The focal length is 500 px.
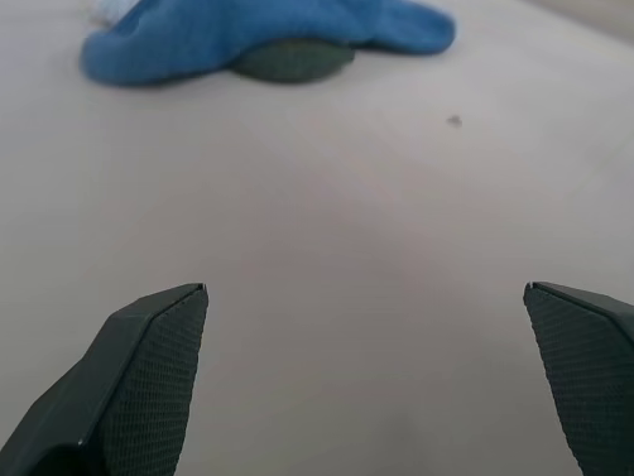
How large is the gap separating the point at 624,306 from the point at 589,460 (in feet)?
0.08

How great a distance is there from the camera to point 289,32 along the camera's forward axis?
262mm

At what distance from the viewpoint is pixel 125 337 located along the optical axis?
7.1 centimetres

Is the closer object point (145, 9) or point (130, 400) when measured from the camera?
point (130, 400)

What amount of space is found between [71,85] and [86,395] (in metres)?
0.21

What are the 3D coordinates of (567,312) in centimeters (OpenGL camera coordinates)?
(4.2, -1.3, -8.2)

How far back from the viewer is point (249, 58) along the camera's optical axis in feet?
0.87

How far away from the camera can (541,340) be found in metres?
0.09

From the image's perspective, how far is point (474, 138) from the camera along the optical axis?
238mm

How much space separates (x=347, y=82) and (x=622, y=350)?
0.743 ft

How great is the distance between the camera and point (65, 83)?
0.24 metres

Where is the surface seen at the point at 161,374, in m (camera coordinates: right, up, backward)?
(-0.024, -0.021, -0.075)

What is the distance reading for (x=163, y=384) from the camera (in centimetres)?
7.5

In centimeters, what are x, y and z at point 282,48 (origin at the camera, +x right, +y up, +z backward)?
(-1.8, 9.9, -26.6)

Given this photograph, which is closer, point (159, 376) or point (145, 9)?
point (159, 376)

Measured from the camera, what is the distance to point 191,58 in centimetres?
24.8

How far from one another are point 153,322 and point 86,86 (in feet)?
0.66

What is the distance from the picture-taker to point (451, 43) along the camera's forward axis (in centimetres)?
32.1

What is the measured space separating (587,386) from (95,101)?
0.736 feet

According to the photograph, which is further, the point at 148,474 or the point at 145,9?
the point at 145,9

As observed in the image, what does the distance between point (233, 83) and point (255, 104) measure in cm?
2.2
